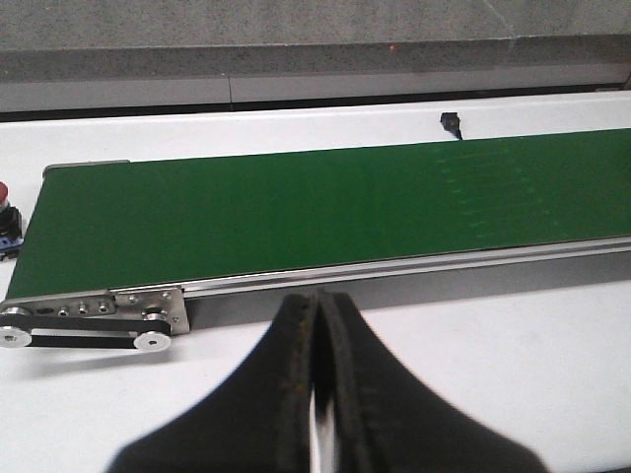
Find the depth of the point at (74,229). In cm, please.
Looks like 41.1 centimeters.
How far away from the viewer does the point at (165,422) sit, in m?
Looks like 0.367 meters.
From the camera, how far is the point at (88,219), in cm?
Roughly 42.0 centimeters from the viewpoint.
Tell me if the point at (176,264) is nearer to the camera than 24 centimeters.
No.
